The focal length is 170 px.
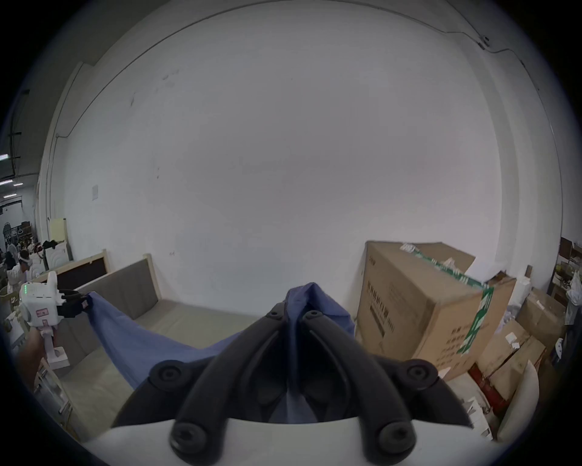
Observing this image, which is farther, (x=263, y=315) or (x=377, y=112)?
(x=263, y=315)

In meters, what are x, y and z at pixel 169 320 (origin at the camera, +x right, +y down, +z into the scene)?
(-0.803, 0.574, 0.856)

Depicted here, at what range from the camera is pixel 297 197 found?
88.4 centimetres

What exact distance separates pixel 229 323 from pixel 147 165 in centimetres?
125.2

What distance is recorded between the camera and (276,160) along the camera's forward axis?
0.853 meters

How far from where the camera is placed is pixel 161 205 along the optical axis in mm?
962

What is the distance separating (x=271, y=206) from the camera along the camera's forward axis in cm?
90.5

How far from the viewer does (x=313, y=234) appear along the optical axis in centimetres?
91.4

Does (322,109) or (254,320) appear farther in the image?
(254,320)

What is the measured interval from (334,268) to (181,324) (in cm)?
101.1

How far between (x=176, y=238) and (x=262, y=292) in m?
0.678

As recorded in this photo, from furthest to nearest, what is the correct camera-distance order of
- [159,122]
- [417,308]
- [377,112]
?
[159,122]
[377,112]
[417,308]

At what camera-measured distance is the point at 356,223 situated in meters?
0.879

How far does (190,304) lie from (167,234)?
1.757 feet

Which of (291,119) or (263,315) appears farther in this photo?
(263,315)

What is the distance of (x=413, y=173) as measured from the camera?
2.559 feet

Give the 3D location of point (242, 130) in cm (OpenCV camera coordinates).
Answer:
(-27.3, -57.8, 83.4)

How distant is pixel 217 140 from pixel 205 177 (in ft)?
0.742

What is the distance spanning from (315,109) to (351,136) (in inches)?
9.59

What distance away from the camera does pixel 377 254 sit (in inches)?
28.94

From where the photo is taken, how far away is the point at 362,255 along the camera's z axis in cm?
91.0

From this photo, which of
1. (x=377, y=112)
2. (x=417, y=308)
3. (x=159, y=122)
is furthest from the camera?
(x=159, y=122)

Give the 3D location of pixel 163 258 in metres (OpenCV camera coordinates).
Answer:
(-0.936, 0.189, 1.037)
